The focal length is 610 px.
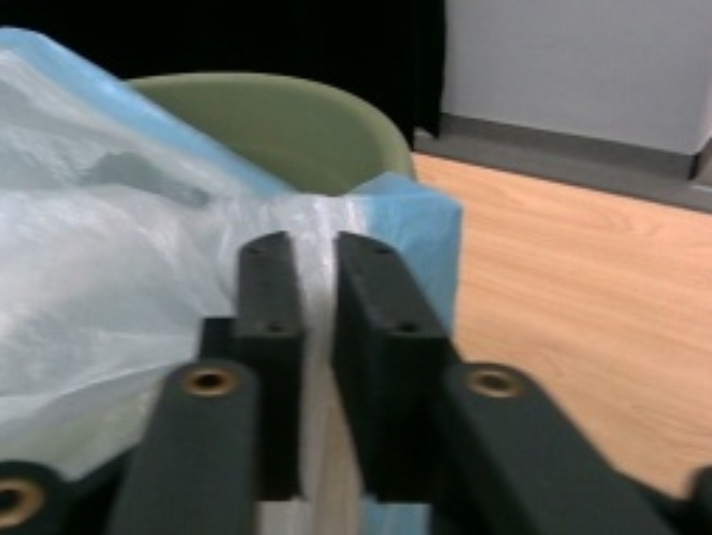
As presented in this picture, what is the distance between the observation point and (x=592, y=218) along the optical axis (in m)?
0.505

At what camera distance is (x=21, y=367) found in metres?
0.107

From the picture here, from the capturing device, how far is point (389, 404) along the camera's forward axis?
0.077 meters

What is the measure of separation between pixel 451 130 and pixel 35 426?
2.054 meters

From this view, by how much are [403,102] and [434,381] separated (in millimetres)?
1739

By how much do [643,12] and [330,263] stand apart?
1.788 m

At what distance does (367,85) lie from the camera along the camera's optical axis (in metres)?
1.710

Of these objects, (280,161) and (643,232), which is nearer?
(280,161)

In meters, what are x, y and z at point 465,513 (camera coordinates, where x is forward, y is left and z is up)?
(0.066, -0.011, -0.025)

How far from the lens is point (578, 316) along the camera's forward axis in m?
0.413

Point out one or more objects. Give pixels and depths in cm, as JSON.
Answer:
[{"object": "bin", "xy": [285, 125], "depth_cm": 24.1}]

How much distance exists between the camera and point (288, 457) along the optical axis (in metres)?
0.078

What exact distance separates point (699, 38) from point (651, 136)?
0.853ft

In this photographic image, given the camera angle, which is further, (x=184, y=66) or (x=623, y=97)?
(x=623, y=97)

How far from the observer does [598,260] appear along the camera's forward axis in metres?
0.459

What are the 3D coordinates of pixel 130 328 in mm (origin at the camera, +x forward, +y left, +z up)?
(118, 45, -12)

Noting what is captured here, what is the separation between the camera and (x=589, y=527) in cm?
5.2

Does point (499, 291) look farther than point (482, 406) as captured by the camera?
Yes
